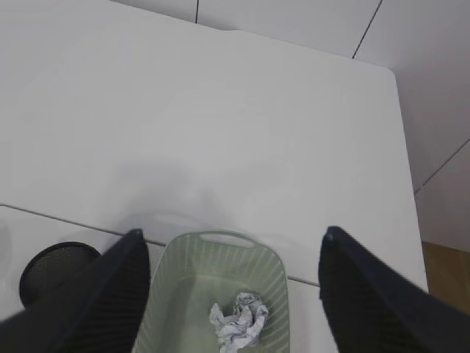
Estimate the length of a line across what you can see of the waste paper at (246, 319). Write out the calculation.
Real size ~ 6.8 cm
Endpoints: (215, 332), (268, 310)
Size in pixels = sqrt((268 - 215)**2 + (332 - 310)**2) = 57 px
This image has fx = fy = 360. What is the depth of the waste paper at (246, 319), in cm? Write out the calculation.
Distance = focal length * real size / size in pixels = 360 * 6.8 / 57 = 42.9 cm
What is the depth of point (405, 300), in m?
0.076
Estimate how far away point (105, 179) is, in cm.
57.0
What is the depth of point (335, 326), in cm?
10.6
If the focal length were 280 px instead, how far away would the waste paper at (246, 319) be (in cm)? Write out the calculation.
Distance = focal length * real size / size in pixels = 280 * 6.8 / 57 = 33.4 cm
